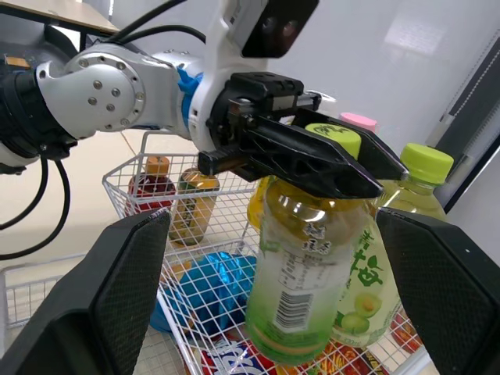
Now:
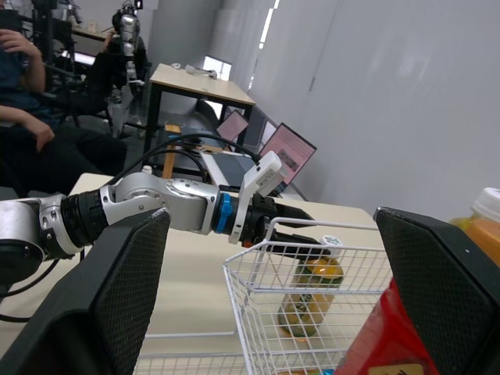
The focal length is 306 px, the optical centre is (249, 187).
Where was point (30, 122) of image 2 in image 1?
out of view
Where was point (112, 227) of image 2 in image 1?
on the gripper
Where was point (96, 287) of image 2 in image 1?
on the gripper
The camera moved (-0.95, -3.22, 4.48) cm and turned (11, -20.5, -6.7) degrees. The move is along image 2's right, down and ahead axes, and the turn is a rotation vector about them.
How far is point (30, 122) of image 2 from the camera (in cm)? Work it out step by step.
In image 1: out of view, so can't triangulate
Depth by eye ≈ 105.4 cm
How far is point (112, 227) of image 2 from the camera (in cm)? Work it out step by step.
In image 1: it moves with the camera, so can't triangulate
Depth by eye ≈ 7.7 cm
